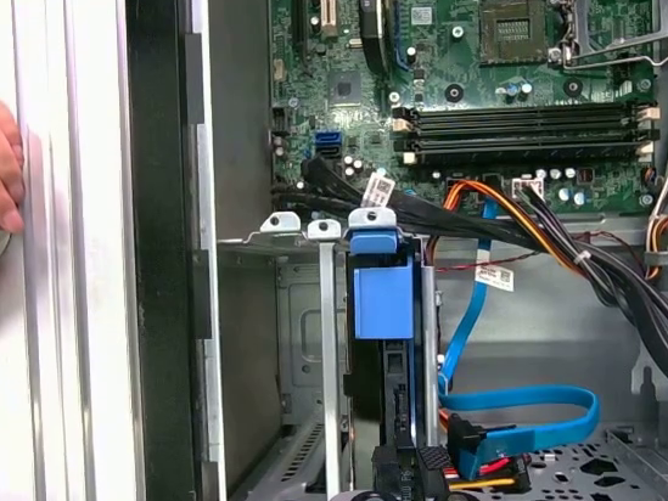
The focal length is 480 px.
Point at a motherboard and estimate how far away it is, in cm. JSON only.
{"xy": [430, 85], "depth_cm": 31.6}
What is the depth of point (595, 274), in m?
0.25
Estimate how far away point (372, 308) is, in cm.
17.9
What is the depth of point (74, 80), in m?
0.36
